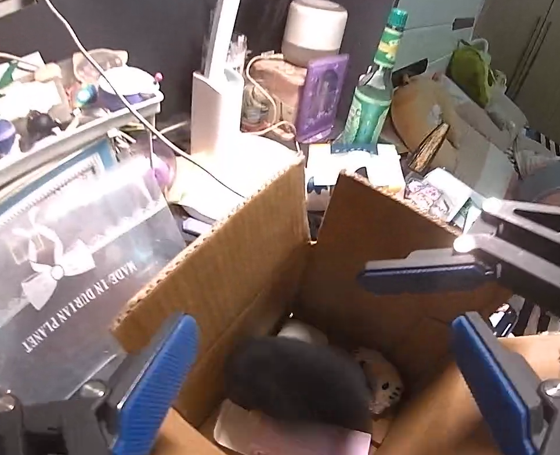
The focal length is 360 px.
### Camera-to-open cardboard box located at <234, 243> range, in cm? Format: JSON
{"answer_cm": 18.4}

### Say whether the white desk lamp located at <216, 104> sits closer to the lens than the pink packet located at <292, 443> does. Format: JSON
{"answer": false}

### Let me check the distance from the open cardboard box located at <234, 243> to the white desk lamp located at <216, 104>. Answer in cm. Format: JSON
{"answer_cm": 24.8}

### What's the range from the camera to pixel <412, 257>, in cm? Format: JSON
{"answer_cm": 14.8}

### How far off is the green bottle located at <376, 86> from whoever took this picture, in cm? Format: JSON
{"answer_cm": 41.1}

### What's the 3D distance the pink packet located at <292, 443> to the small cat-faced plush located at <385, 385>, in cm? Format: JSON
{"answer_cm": 9.1}

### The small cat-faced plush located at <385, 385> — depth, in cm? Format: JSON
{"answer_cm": 26.3}

